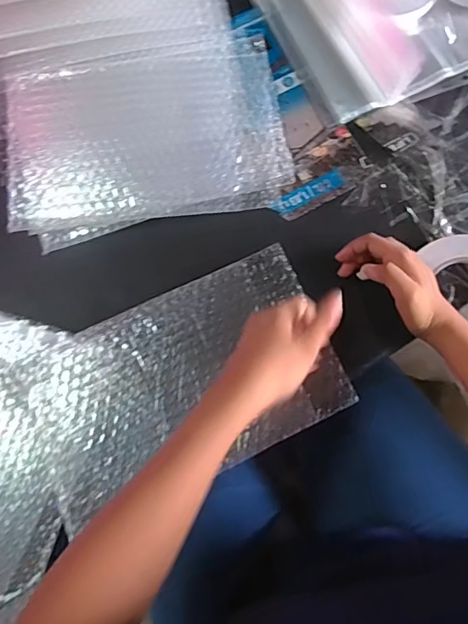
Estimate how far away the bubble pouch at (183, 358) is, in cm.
51.6
